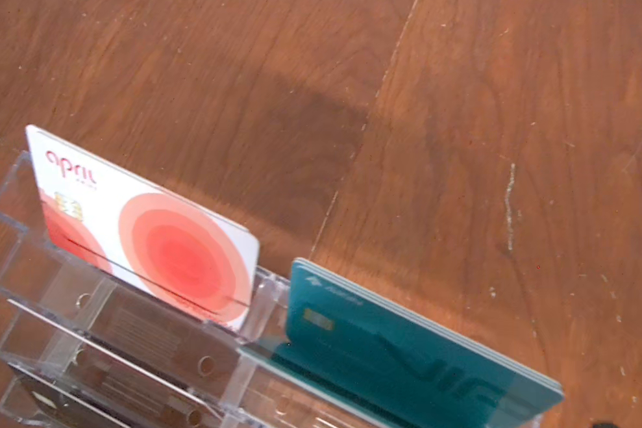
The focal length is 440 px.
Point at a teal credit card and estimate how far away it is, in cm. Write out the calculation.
Pixel: (448, 393)
Endpoints: (288, 313), (517, 427)
Size in the image = sqrt((517 - 288)**2 + (427 - 313)**2) = 256 px
Real size ~ 8.4 cm
Distance from the camera = focal length * real size / size in the image = 440 * 8.4 / 256 = 14.4 cm
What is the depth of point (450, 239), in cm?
25.7
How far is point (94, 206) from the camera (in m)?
0.157
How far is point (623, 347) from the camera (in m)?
0.244
